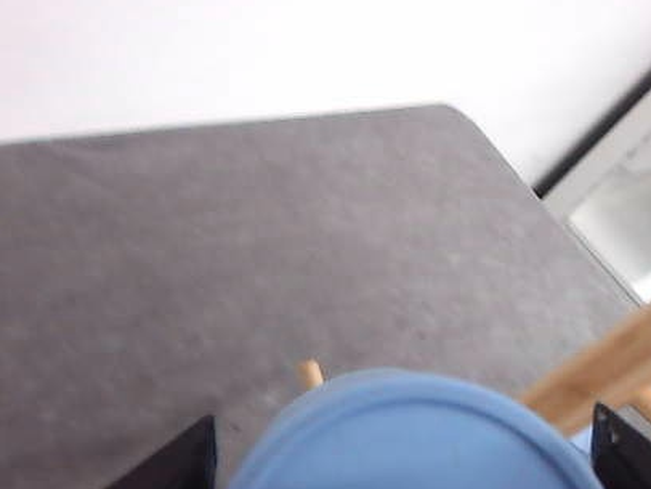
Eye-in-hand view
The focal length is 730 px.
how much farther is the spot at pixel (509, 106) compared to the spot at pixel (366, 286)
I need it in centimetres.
approx. 47.5 cm
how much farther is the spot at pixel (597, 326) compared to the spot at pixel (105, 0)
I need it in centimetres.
approx. 31.8 cm
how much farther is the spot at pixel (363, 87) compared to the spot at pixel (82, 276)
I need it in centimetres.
approx. 30.0 cm
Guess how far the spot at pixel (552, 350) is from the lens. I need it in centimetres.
approx. 79.1 cm
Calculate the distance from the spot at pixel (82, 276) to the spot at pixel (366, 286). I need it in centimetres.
approx. 26.4 cm
